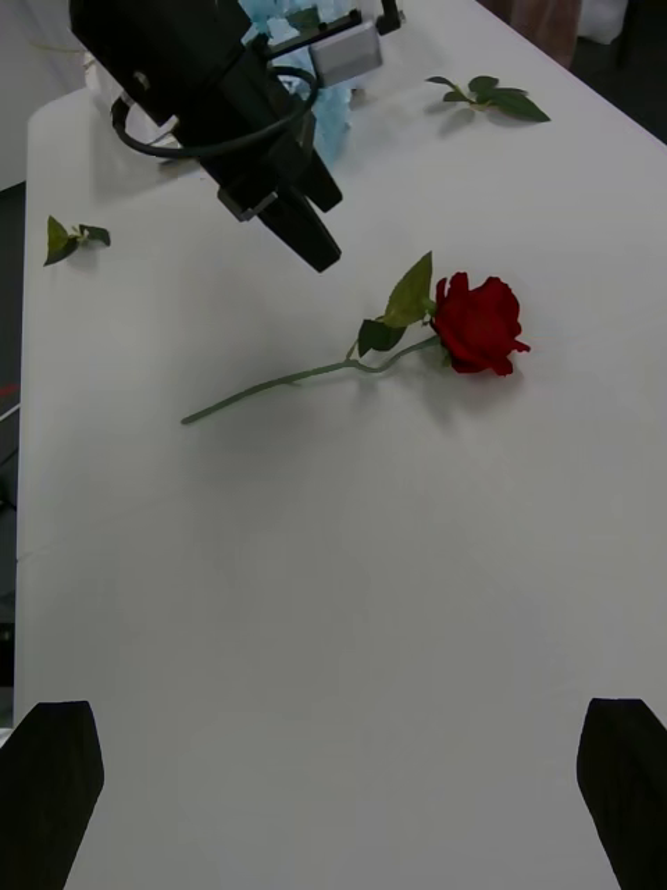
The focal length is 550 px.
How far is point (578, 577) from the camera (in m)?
0.364
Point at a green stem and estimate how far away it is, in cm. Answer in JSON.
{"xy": [228, 403], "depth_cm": 50.9}
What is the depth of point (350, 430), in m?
0.465
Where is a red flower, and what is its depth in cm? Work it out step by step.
Location: (480, 328)
Edges: (432, 320), (520, 326)
Size in pixels = √((520 − 432)² + (326 − 320)²) = 88 px
True size ≈ 7.2 cm
Depth = focal length × true size ÷ size in pixels = 550 × 7.2 ÷ 88 = 45.0 cm
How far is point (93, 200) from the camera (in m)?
0.754
